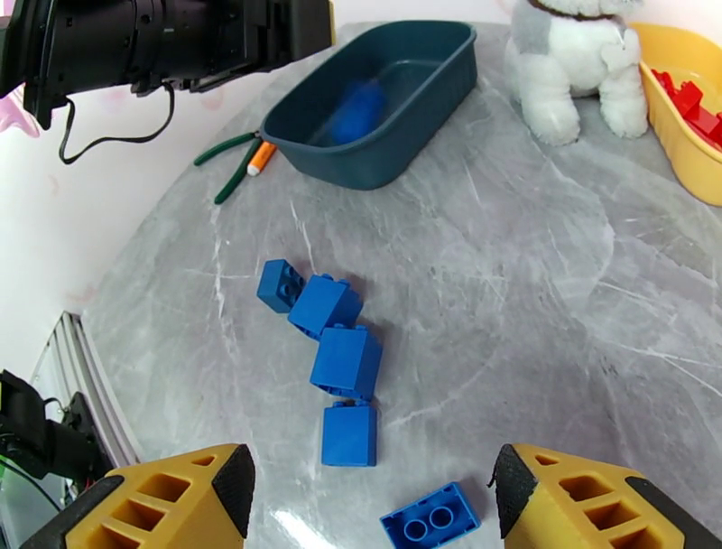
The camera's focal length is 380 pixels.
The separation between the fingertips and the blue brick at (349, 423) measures 6 in.
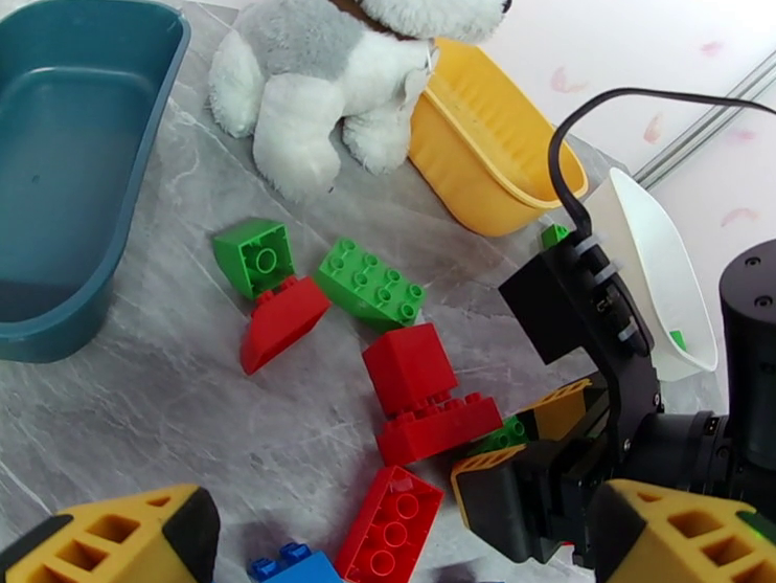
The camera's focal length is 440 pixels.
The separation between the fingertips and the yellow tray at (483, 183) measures 10 in.
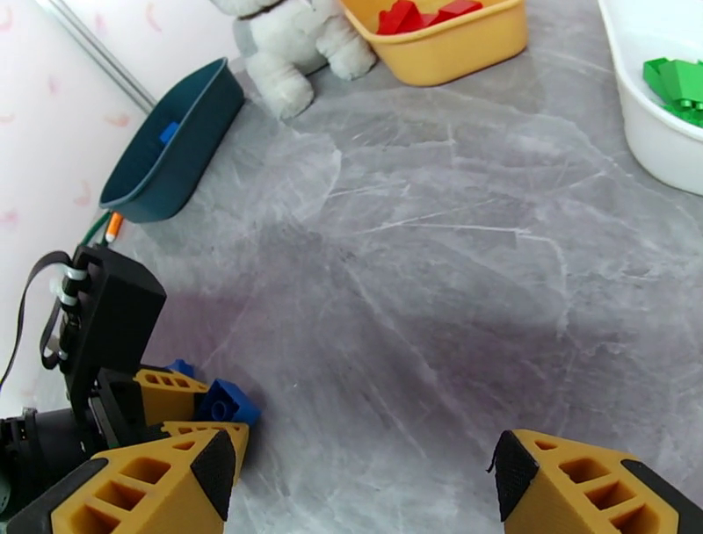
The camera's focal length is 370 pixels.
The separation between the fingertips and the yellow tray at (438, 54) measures 11 in.
